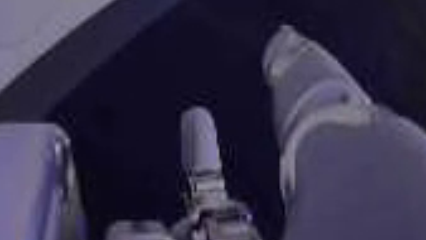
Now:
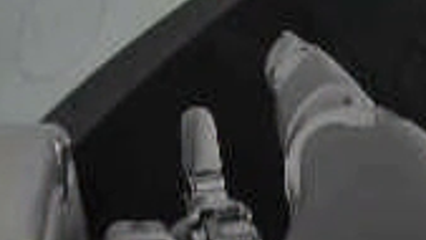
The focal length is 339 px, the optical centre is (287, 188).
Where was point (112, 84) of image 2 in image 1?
[81, 54]
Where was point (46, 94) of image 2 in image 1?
[11, 62]
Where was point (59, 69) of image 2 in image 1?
[23, 34]
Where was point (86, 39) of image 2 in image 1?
[52, 4]
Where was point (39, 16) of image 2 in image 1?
out of view
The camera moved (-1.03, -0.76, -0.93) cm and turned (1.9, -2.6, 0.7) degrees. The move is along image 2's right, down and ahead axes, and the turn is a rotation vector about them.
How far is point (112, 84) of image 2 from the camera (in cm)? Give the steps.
Match in image 1: (81, 54)
Lens distortion: too large to triangulate
Estimated depth ≈ 26.0 cm
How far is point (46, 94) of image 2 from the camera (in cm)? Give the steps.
Match in image 1: (11, 62)
Lens distortion: too large to triangulate
Estimated depth ≈ 18.0 cm
